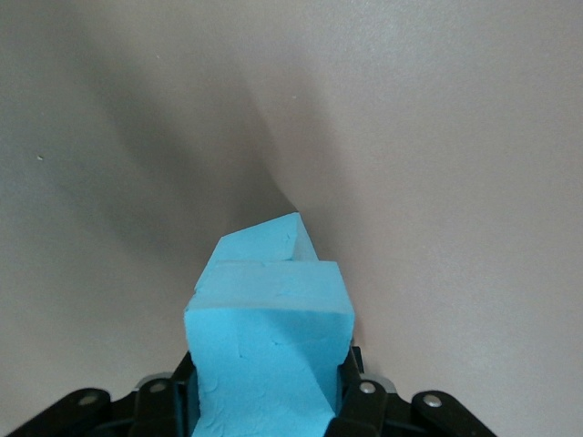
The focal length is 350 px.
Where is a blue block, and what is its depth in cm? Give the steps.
Position in the image: (270, 316)
Opposite edges: (185, 325), (352, 325)
Apparent size = 352 - 185 = 167 px
Actual size ≈ 5.8 cm
Distance from the camera = focal length × actual size / apparent size = 350 × 5.8 / 167 = 12.2 cm
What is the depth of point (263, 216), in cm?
24.3
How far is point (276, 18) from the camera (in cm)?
19.0
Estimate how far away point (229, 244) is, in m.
0.23
